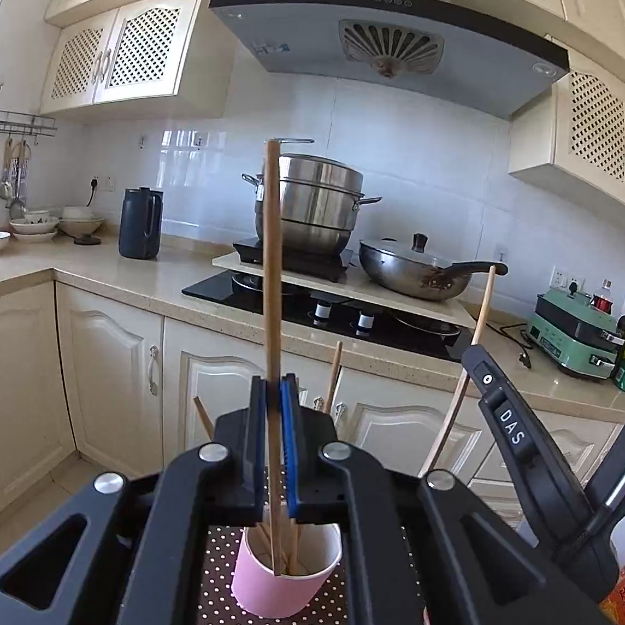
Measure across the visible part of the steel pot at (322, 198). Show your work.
True size: about 24.1 cm
Opposite edges: (316, 253), (333, 160)
Apparent size = sqrt((333 - 316)^2 + (253 - 160)^2) = 95 px
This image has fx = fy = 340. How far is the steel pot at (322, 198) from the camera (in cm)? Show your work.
Distance from the camera = focal length * true size / apparent size = 340 * 24.1 / 95 = 86.3 cm
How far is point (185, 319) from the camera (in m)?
0.729
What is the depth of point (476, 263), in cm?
54.9
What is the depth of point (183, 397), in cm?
80.1
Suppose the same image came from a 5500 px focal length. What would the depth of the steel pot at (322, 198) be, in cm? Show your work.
Distance from the camera = focal length * true size / apparent size = 5500 * 24.1 / 95 = 1395.3 cm
